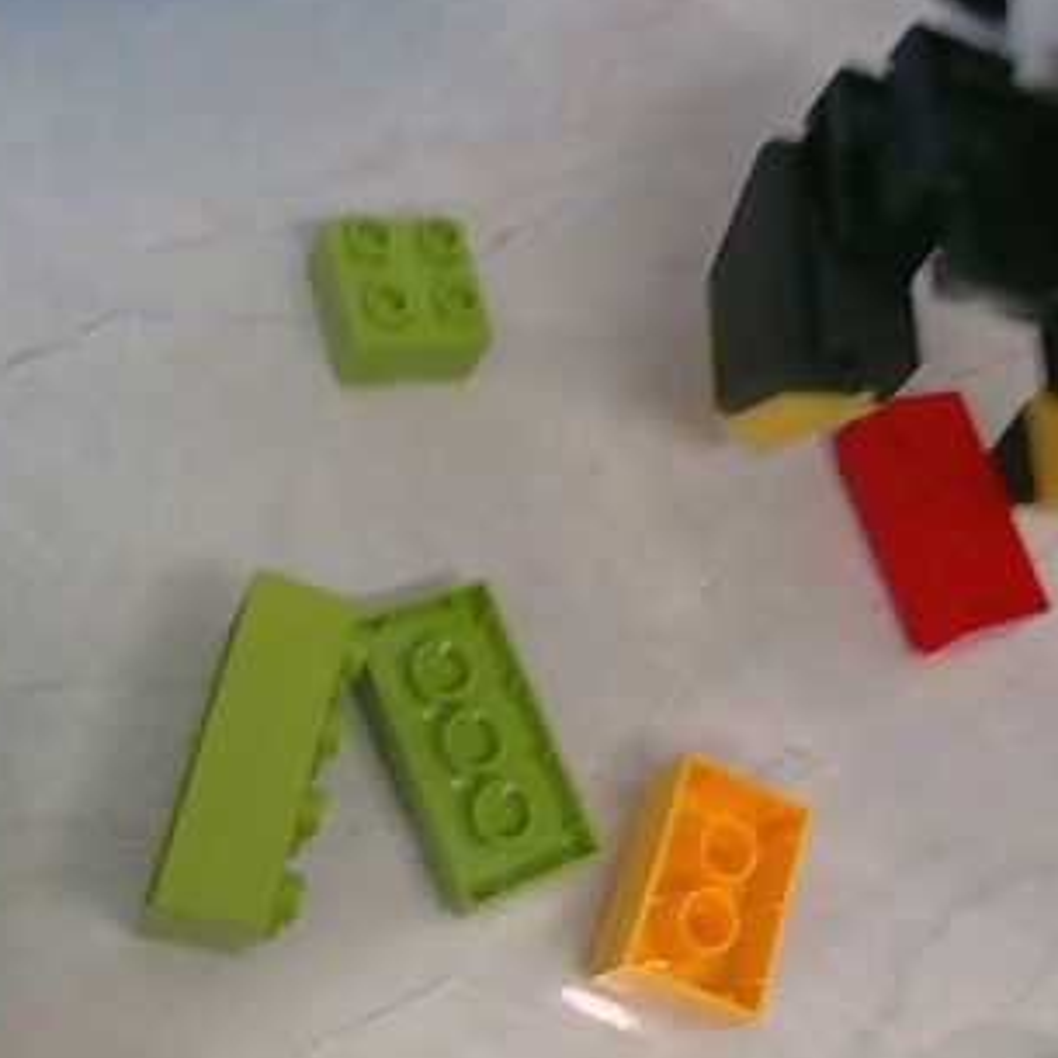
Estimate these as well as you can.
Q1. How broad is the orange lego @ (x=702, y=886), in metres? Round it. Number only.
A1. 0.04

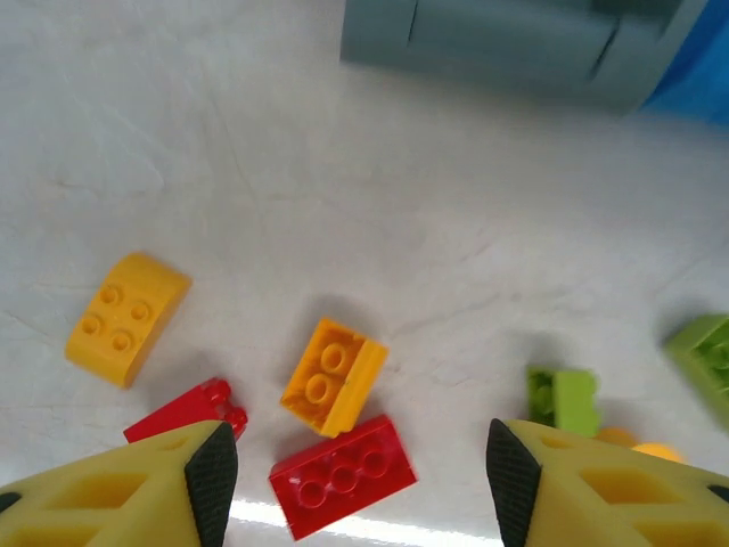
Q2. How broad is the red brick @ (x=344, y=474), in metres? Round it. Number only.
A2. 0.04

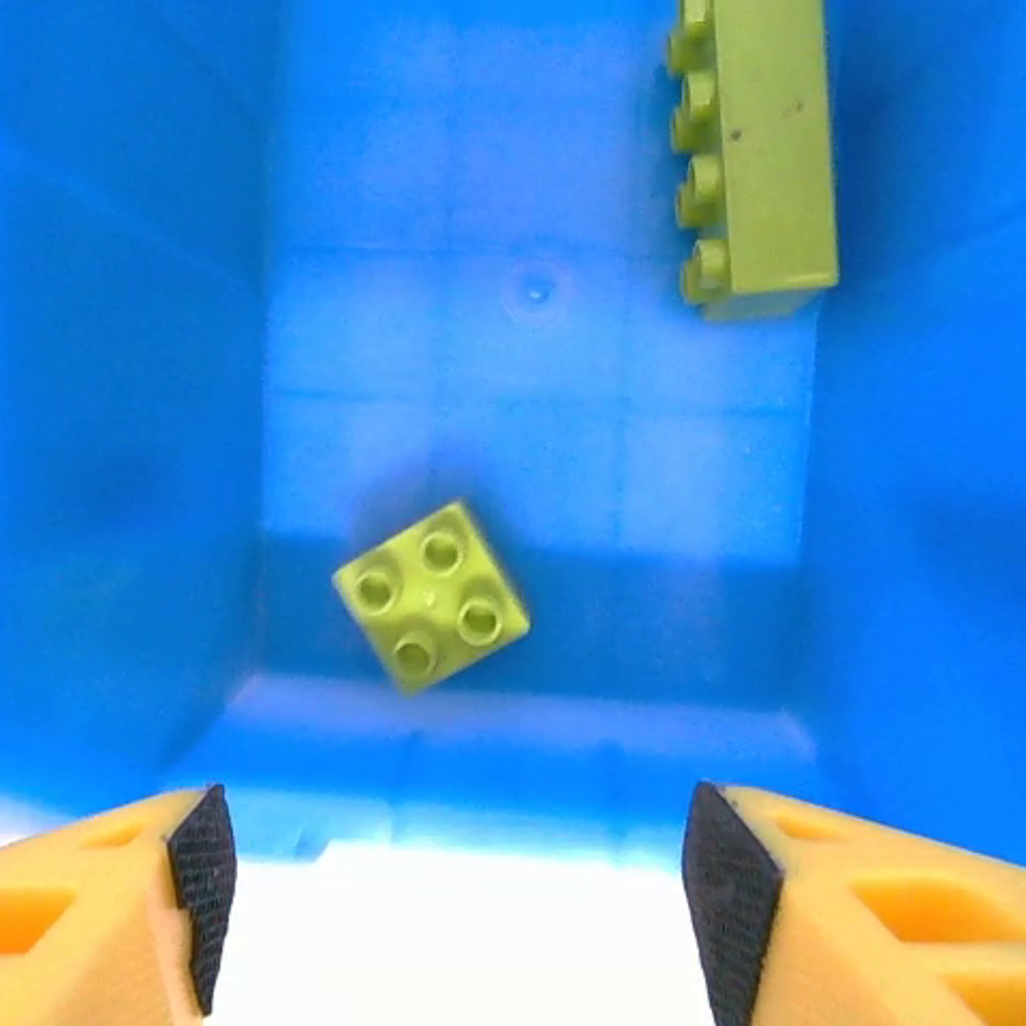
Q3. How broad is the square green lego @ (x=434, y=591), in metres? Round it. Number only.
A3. 0.03

